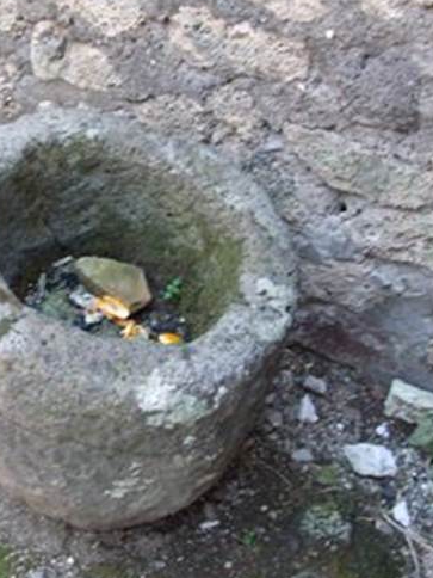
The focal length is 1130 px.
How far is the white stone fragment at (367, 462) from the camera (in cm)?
249.2
